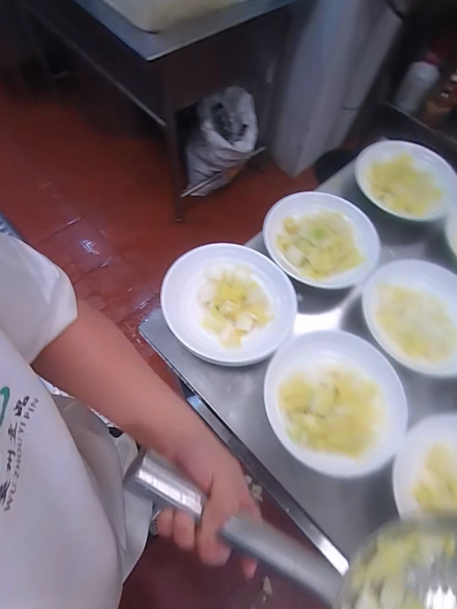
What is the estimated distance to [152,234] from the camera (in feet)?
5.491

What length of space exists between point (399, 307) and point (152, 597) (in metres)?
1.158

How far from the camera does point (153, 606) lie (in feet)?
3.332

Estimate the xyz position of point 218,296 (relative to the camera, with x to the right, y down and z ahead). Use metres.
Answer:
(-0.017, -0.013, 0.577)

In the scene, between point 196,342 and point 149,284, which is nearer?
point 196,342

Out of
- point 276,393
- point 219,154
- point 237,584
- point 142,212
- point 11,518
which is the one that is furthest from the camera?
point 142,212

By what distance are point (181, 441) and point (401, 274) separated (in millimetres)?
508

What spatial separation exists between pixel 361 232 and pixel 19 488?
25.23 inches

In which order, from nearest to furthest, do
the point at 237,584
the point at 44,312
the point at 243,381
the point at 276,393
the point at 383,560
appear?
the point at 44,312 < the point at 383,560 < the point at 276,393 < the point at 243,381 < the point at 237,584

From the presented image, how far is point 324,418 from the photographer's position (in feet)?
1.678

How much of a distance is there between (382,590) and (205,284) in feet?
1.550

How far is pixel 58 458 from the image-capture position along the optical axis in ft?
0.786

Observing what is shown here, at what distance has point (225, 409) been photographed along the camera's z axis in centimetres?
56.3

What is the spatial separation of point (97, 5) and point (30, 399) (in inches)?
56.92

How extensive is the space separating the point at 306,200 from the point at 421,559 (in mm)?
594

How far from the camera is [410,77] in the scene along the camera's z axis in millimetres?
1457

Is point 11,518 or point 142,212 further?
point 142,212

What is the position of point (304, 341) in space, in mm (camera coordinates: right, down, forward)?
(127, 62, 554)

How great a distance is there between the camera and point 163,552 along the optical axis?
1098mm

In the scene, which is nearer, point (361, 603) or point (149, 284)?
point (361, 603)

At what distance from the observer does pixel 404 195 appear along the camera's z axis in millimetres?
721

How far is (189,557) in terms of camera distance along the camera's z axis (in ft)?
3.615

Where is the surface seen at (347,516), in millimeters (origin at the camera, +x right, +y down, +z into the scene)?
(172, 309, 473)
